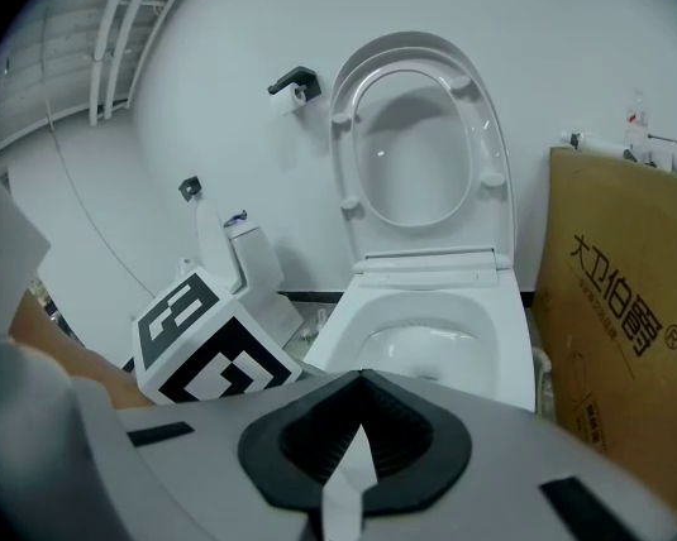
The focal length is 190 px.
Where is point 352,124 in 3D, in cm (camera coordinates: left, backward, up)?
(-2.2, -35.4, 31.3)

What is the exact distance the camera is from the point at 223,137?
908 mm

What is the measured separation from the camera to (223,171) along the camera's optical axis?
1.045 m

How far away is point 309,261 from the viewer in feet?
3.609

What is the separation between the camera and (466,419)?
0.048 meters

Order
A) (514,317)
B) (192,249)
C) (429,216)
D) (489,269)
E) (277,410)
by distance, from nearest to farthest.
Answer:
1. (277,410)
2. (514,317)
3. (489,269)
4. (429,216)
5. (192,249)

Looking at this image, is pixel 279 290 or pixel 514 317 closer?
pixel 514 317

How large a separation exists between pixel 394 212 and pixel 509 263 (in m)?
0.278

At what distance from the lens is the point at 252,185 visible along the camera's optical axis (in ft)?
3.260

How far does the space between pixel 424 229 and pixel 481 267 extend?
0.143 m

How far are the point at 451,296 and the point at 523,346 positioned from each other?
16.8 cm

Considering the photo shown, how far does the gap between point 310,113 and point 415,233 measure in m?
0.672

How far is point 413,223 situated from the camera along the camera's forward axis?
416 mm

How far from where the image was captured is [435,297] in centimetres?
36.1

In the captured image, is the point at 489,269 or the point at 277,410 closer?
the point at 277,410

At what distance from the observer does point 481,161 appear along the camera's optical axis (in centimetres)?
26.6

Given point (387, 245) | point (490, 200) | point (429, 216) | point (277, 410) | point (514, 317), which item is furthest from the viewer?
point (387, 245)

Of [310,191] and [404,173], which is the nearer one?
[404,173]

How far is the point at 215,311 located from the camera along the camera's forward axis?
84 mm

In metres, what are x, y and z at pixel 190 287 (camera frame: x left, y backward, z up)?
(0.089, -0.102, -0.009)

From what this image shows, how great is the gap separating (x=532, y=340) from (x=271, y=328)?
1205 mm

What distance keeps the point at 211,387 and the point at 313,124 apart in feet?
2.886

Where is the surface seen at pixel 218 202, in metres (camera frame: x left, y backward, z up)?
(0.852, -1.224, 0.475)
